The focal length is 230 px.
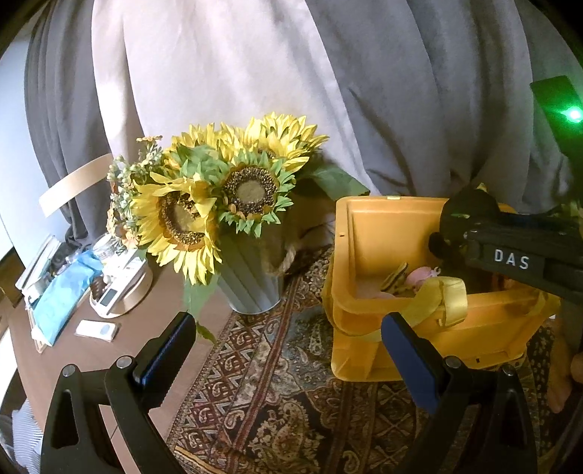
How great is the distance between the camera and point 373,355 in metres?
0.185

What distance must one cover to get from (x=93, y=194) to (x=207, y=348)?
1.864ft

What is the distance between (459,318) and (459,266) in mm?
143

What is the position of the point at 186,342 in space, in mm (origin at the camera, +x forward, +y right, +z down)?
(89, -48, 48)

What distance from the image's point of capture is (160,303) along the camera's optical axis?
1.257 feet

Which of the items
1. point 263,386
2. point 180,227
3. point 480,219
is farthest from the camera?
point 263,386

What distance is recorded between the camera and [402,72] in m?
0.221

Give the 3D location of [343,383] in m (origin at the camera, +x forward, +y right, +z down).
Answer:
(0.226, 0.062, 0.171)

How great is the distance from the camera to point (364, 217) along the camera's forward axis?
301 millimetres

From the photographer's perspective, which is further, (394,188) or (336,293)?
(394,188)

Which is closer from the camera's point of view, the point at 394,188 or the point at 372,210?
the point at 372,210

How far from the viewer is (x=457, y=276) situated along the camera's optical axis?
240 mm

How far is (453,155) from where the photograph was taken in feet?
0.934

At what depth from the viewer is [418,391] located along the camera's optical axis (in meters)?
0.062

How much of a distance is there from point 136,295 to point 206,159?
360 mm

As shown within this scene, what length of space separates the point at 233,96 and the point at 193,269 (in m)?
0.293

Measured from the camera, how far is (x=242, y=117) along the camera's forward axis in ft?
1.114
